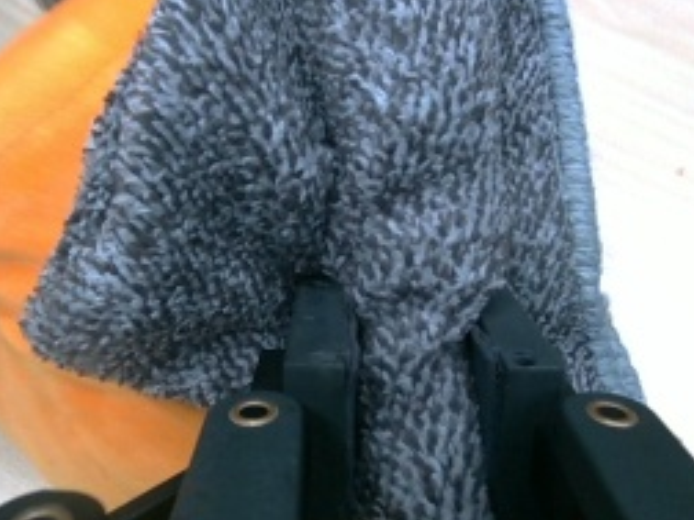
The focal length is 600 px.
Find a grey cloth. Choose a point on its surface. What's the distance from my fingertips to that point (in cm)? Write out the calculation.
Where the fingertips would meet: pixel (393, 315), depth ≈ 11.2 cm
Grey cloth: pixel (340, 136), depth ≈ 8.8 cm
Ahead = object depth - fingertip depth = 8.8 - 11.2 = -2.4 cm
Right of the fingertips ≈ -1.0 cm
Down from the fingertips ≈ -2.8 cm
Straight-line distance = √(ahead² + right² + down²) = √((-2.4)² + (-1.0)² + (-2.8)²) = 3.8 cm
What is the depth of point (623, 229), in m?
0.230
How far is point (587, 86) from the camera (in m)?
0.264
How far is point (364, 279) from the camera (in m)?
0.090
